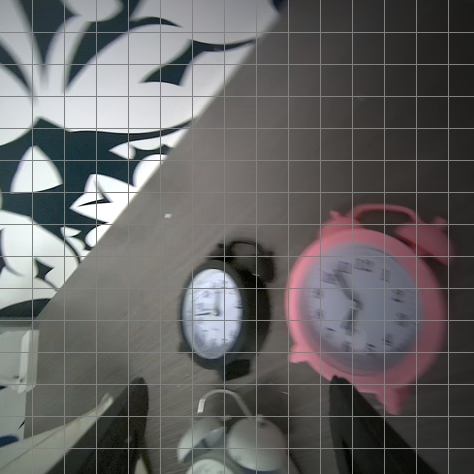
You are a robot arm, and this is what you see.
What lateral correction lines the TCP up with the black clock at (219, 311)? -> My estimate is 30 mm left.
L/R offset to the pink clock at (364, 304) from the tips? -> Close to 82 mm right.
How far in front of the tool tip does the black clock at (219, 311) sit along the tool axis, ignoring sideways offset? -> Roughly 149 mm ahead of the tips.
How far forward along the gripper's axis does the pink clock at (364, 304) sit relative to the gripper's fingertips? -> About 87 mm.
